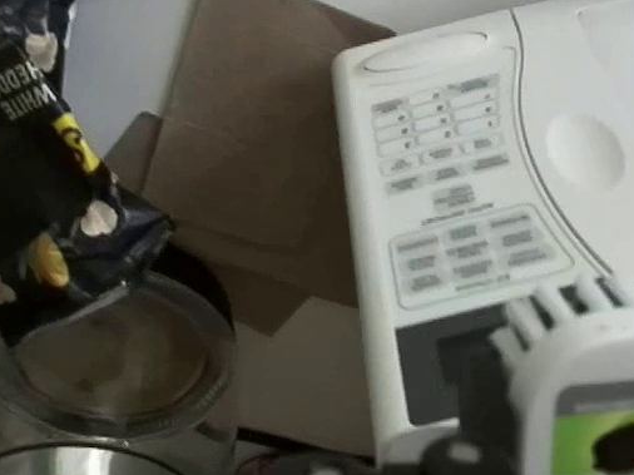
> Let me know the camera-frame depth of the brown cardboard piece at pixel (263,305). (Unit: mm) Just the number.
628
